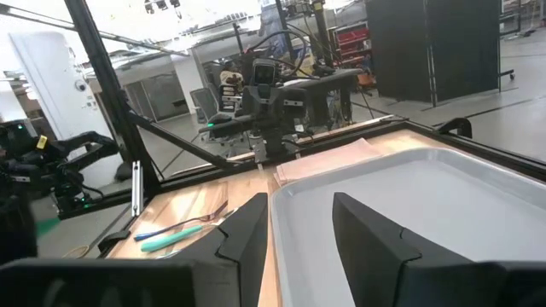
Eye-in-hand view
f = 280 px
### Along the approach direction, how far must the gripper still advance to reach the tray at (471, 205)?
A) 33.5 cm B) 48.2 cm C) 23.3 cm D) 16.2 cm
C)

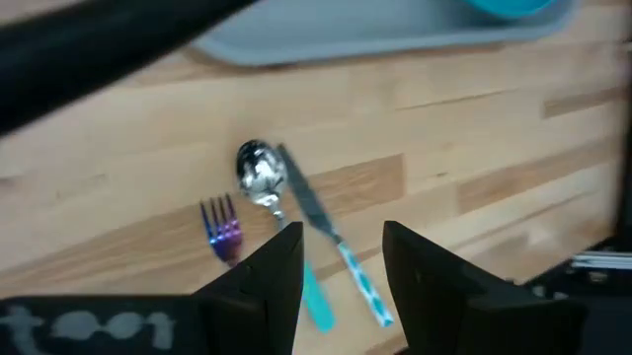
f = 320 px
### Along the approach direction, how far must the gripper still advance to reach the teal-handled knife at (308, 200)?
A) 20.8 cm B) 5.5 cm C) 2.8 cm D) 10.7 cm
A)

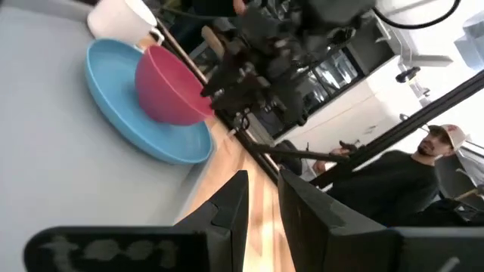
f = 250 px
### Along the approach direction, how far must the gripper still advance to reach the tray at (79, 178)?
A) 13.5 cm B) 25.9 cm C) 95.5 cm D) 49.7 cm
A)

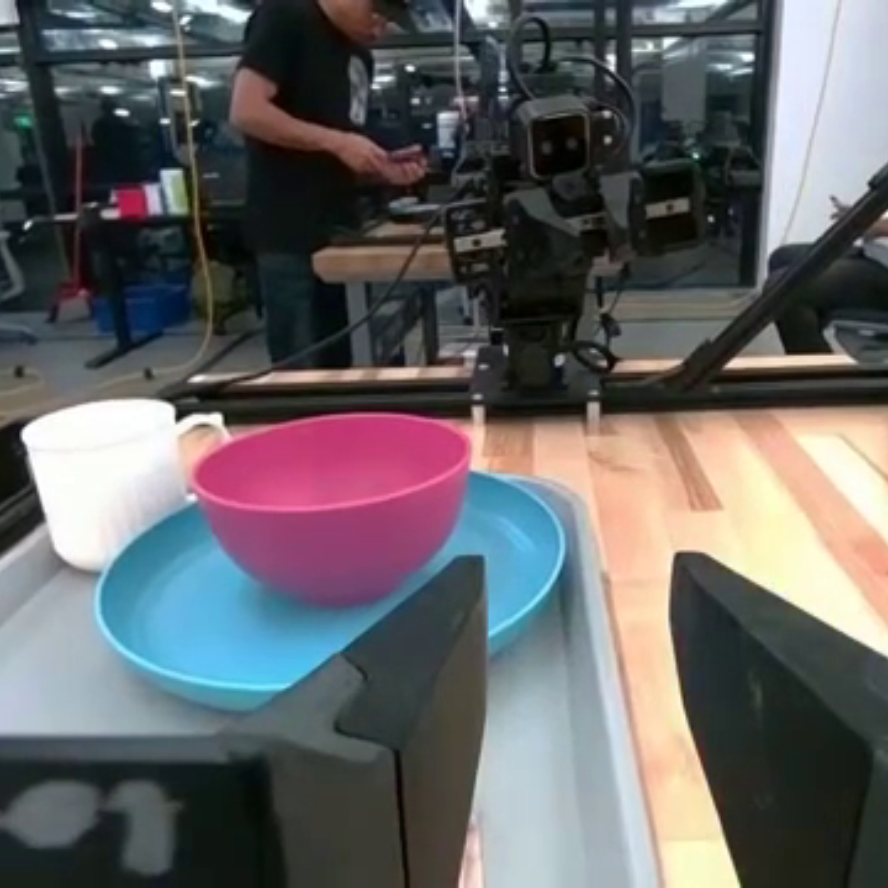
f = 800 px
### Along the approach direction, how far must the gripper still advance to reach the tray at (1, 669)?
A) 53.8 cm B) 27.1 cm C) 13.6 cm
B)

